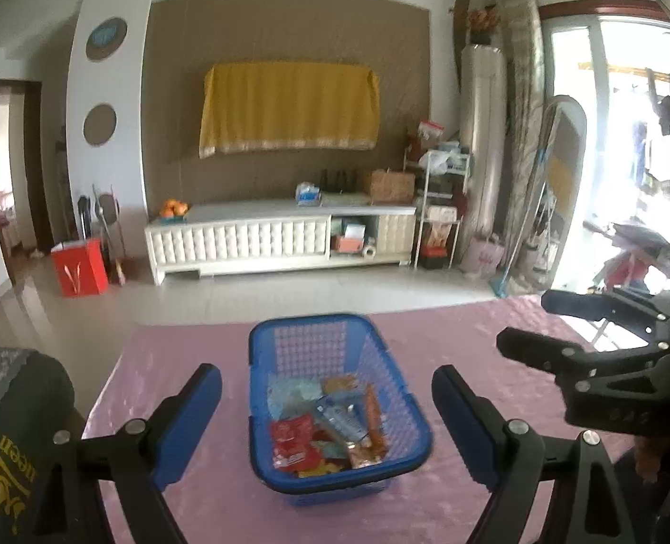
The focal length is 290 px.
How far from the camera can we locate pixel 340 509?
26.8 cm

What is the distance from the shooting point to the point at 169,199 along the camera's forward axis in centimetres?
168.7

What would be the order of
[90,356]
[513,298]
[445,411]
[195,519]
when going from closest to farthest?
[445,411] < [195,519] < [513,298] < [90,356]

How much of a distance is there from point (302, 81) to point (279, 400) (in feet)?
5.83

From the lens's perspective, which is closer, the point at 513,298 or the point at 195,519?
the point at 195,519

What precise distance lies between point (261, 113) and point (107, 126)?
3.516ft

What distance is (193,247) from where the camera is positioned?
60.52 inches

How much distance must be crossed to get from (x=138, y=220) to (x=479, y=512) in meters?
2.17

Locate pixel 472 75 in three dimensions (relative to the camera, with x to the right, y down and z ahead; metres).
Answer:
(0.947, -1.351, 1.489)

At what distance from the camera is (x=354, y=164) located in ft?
6.17

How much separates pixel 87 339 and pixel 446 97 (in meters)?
2.75

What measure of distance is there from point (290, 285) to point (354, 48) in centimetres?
163.2

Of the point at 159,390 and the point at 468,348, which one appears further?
the point at 468,348

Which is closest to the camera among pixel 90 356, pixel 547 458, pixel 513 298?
pixel 547 458

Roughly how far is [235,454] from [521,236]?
6.926 ft

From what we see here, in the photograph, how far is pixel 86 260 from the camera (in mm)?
1273

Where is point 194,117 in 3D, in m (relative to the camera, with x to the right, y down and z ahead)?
(-0.875, -0.991, 1.501)

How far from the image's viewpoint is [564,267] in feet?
5.03

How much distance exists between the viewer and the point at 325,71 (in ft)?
4.98

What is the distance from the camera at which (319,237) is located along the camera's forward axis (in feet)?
5.63

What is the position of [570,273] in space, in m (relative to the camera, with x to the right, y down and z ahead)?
(1.625, -0.010, 1.522)

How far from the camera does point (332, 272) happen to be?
1811mm

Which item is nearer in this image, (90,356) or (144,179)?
(90,356)
